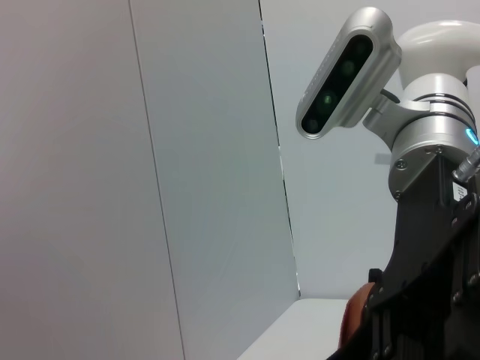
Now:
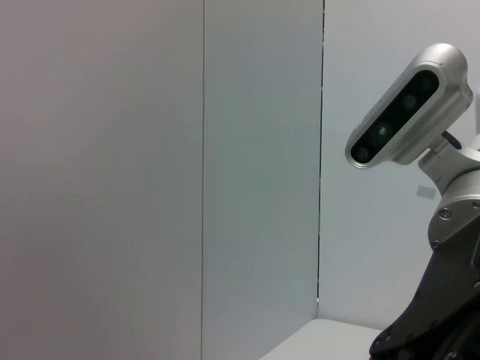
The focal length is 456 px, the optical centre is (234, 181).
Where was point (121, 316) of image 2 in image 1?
[99, 324]
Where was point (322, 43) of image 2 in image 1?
[265, 24]
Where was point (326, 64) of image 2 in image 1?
[272, 45]
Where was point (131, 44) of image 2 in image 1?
[63, 51]
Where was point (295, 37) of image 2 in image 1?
[235, 21]
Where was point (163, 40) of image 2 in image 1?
[97, 43]
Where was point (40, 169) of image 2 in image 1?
out of view
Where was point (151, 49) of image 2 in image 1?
[85, 53]
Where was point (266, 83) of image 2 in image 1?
[214, 71]
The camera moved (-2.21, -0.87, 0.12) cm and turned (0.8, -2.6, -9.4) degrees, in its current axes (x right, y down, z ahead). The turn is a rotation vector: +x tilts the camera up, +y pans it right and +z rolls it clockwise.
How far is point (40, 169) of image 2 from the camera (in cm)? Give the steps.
In image 1: out of view, so can't triangulate
Depth ≈ 39.3 cm
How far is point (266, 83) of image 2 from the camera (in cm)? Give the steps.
In image 1: (214, 71)
Lens distortion: small
With the camera's turn undone = (214, 71) rotated by (-0.8, 2.6, 9.4) degrees = (252, 78)
Shift in x = 252 - 266 = -14 px
Pixels from centre = 252 - 234 = 18 px
Depth = (focal length × move right - pixels from centre × move ahead) / shift = (456 × (-2.21) - 18 × 0.12) / (-14) = (-1007.76 - 2.16) / (-14) = -1009.92 / (-14) = 72.1 cm
